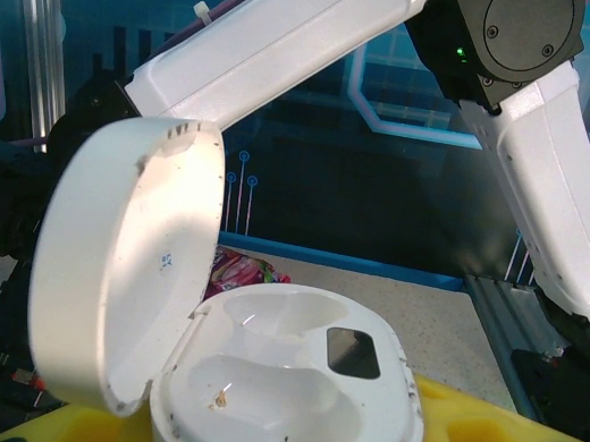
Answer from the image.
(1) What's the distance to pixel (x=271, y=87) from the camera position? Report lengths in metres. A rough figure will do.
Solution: 0.26 metres
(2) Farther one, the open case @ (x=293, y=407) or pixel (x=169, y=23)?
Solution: Pixel (x=169, y=23)
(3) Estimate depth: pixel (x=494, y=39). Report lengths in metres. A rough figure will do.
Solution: 0.25 metres
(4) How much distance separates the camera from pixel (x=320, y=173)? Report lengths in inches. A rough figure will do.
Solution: 28 inches
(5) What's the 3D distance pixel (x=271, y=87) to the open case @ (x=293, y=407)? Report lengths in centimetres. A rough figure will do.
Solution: 23 centimetres
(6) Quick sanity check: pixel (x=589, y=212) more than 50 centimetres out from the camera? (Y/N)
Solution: N
